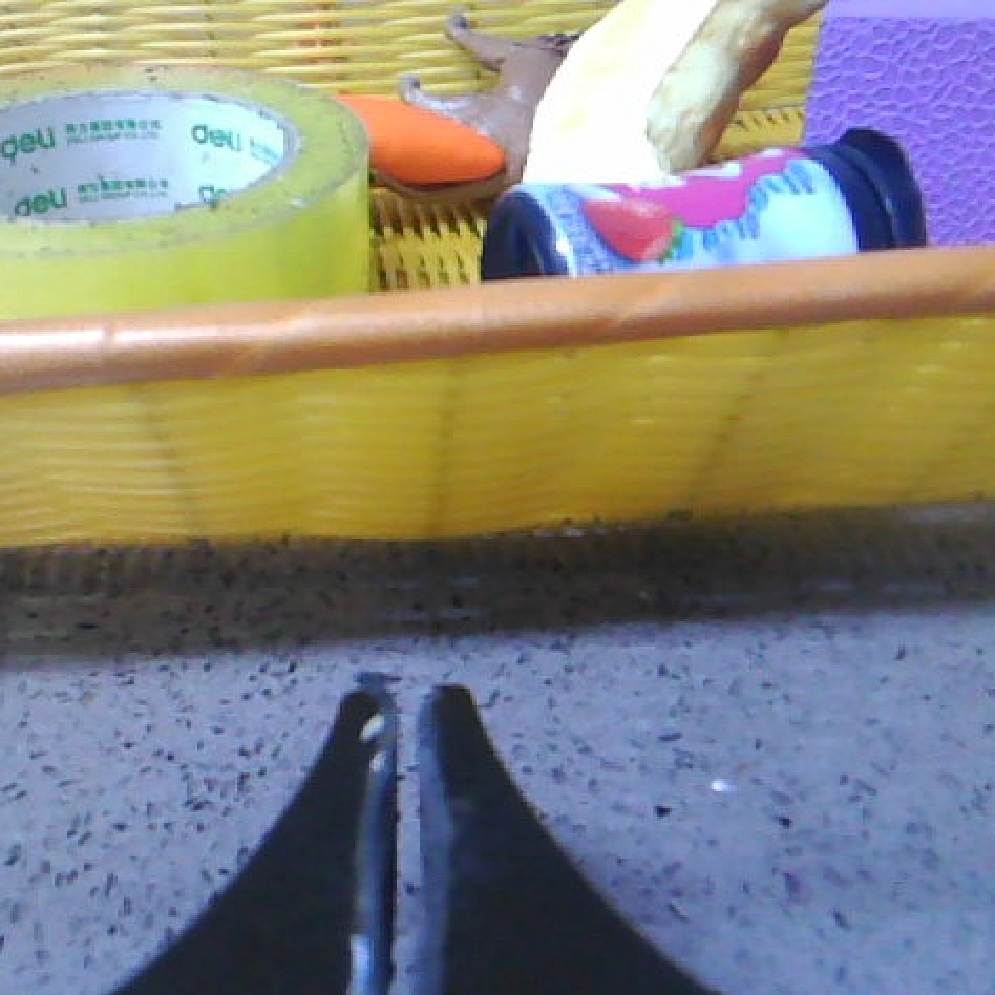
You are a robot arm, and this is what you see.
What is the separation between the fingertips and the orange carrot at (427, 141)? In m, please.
0.224
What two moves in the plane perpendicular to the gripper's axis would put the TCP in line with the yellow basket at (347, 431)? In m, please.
left: 0.007, up: 0.025
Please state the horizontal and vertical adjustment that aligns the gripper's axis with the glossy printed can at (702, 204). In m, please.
right: 0.060, up: 0.051
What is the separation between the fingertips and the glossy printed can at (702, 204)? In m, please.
0.132
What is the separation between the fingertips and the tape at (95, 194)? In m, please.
0.194
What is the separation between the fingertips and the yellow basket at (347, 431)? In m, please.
0.051
